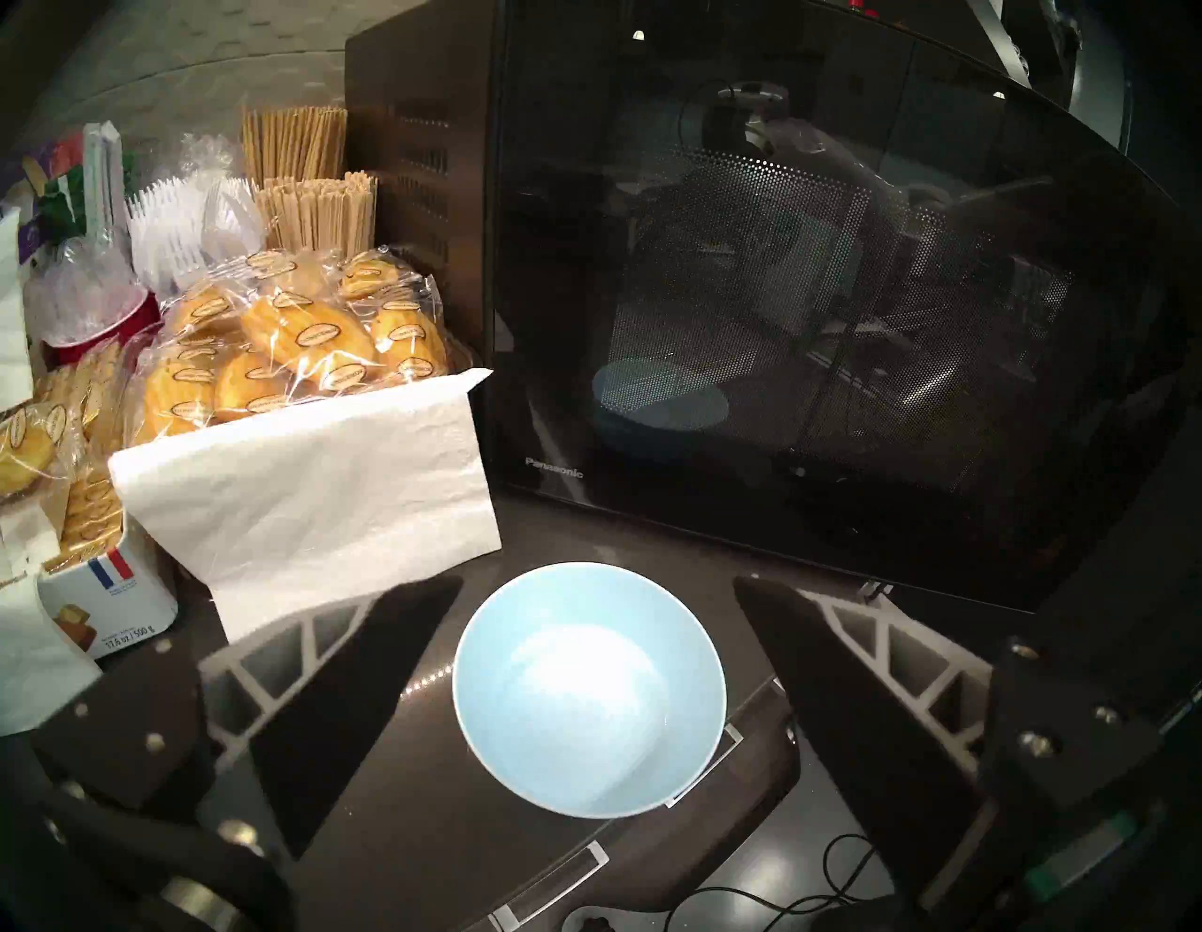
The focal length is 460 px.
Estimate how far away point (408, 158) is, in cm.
29.5
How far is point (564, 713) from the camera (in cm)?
21.9
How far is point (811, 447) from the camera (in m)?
0.297
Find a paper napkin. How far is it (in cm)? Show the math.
Location: (312, 495)
Opposite edges: (165, 549), (483, 466)
Size in pixels = sqrt((483 - 165)^2 + (549 - 466)^2) = 329 px
Real size: about 16.3 cm
Depth = focal length * real size / size in pixels = 460 * 16.3 / 329 = 22.8 cm
